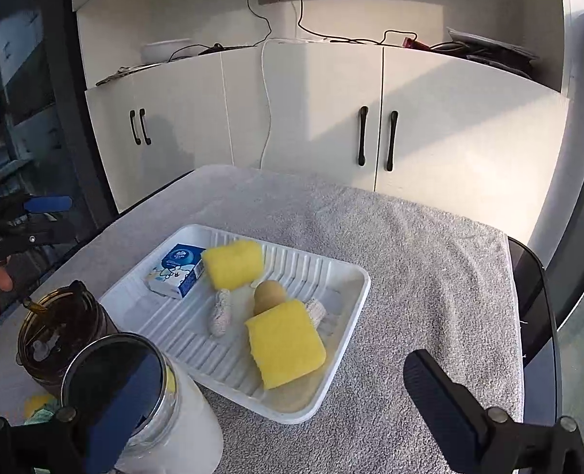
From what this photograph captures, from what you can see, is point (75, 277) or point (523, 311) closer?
point (523, 311)

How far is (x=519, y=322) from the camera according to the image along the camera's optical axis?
28.3 cm

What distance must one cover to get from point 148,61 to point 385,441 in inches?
45.57

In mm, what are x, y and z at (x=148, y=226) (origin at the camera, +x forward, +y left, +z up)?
(480, 252, 23)

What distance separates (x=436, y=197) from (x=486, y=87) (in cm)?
26.1

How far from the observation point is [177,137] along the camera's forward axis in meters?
0.820

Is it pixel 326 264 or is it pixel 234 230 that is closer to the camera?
pixel 326 264

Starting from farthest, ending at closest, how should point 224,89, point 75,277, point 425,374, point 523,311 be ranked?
point 224,89 → point 75,277 → point 523,311 → point 425,374

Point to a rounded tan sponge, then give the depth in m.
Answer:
(269, 295), 0.291 m

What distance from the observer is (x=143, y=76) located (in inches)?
29.29

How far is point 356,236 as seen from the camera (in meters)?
0.433

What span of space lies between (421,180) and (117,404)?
62.3cm

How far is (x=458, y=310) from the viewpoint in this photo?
308mm

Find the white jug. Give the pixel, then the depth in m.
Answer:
(178, 439), 0.129 m

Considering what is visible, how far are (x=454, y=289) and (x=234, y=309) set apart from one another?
27.5cm

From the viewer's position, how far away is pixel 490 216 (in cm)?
52.6

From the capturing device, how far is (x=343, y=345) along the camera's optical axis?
0.246 m

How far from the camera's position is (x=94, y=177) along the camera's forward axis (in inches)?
44.44

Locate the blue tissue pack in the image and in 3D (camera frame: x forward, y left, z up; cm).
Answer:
(178,270), at (33.7, 13.6, -3.9)

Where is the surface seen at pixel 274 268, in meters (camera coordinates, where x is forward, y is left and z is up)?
(0.371, 0.022, -0.039)

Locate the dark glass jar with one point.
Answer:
(59, 335)
